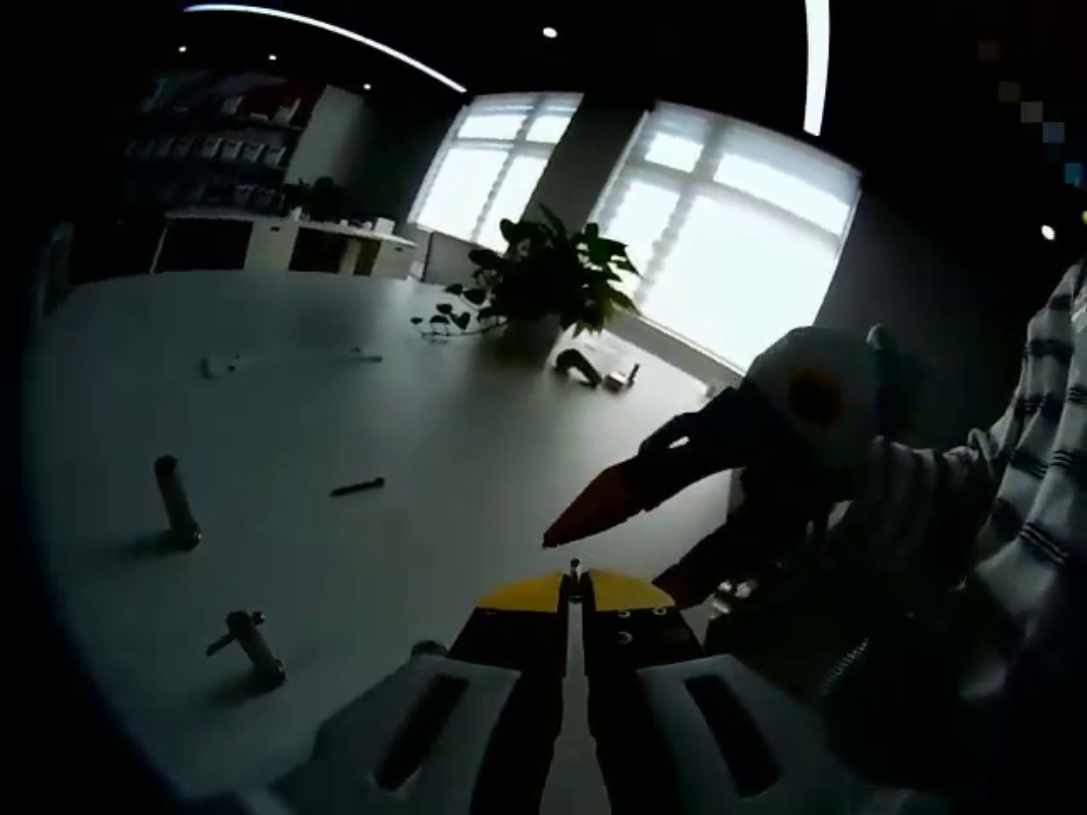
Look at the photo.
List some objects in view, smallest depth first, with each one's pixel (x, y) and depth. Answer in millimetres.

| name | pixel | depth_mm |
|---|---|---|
| green potted plant | [551, 279] | 763 |
| green potted plant | [321, 199] | 2286 |

